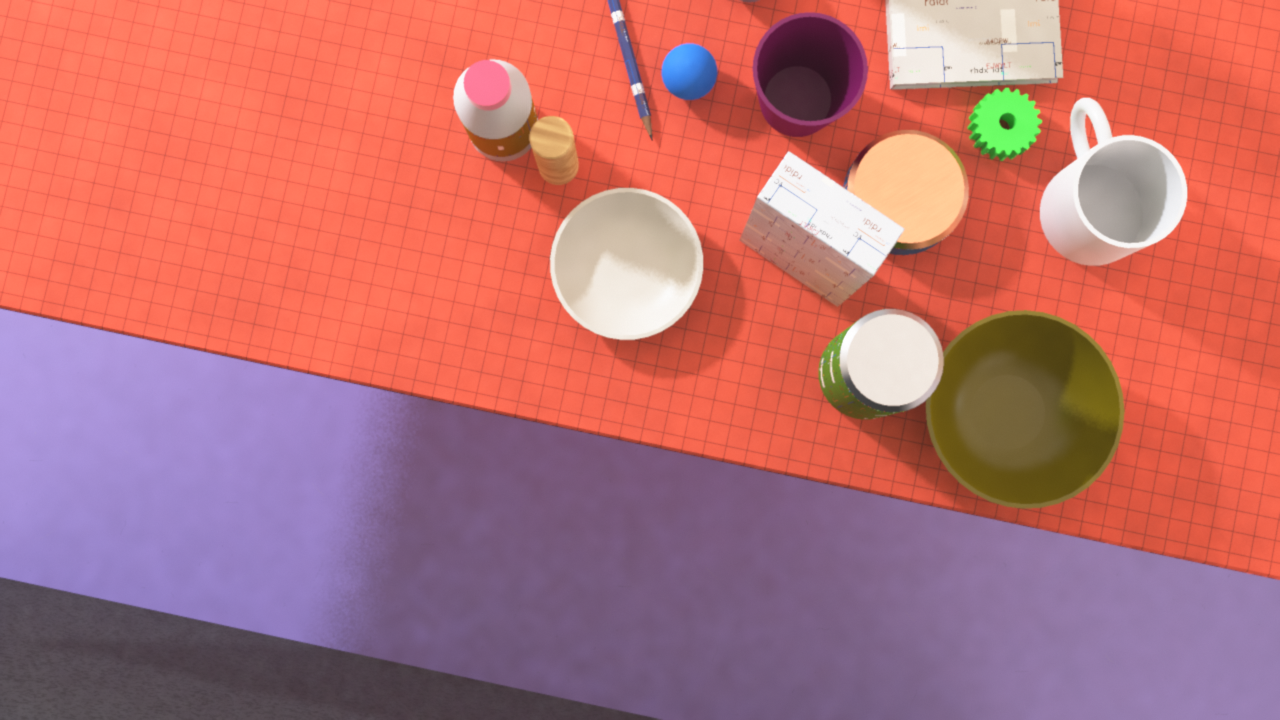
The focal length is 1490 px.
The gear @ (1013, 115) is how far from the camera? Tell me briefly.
Depth: 1.059 m.

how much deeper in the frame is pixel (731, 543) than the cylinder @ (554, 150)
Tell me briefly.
0.778 m more distance.

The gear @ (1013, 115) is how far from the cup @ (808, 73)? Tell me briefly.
About 0.149 m apart.

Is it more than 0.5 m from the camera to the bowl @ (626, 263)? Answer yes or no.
yes

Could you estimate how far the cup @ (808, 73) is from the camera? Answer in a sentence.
The camera is 1.077 m from the cup @ (808, 73).

